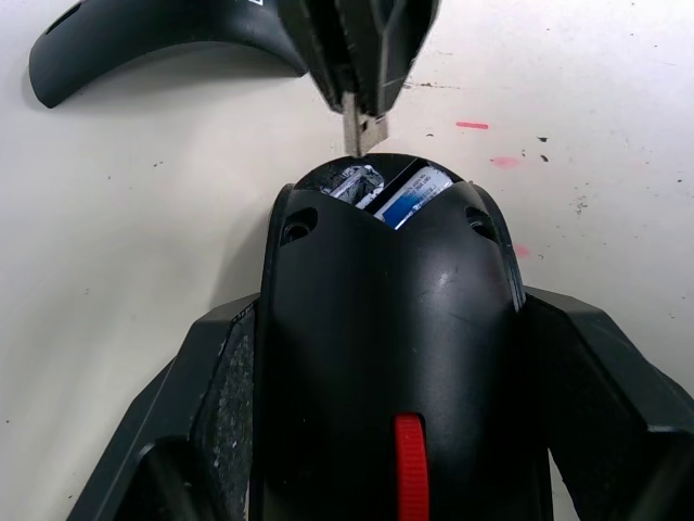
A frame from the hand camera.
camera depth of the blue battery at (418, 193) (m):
0.104
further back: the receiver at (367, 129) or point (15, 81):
point (15, 81)
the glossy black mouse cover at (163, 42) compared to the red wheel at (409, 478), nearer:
red wheel
